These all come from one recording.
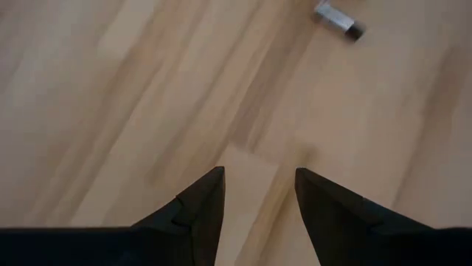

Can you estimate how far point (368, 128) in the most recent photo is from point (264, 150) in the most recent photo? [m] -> 0.085 m
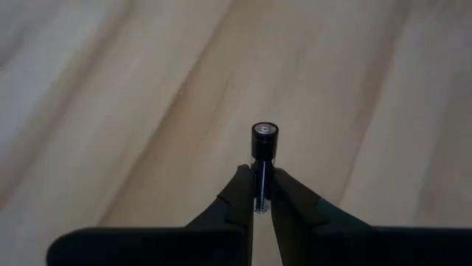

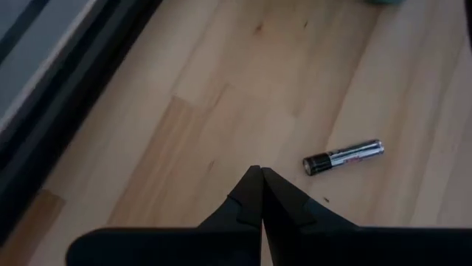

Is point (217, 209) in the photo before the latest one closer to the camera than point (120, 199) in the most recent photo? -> Yes
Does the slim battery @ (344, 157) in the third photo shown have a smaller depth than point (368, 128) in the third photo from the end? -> Yes
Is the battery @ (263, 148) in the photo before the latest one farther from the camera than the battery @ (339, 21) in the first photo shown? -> No
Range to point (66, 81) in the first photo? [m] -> 0.167 m
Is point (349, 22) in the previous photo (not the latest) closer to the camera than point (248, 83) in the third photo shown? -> No
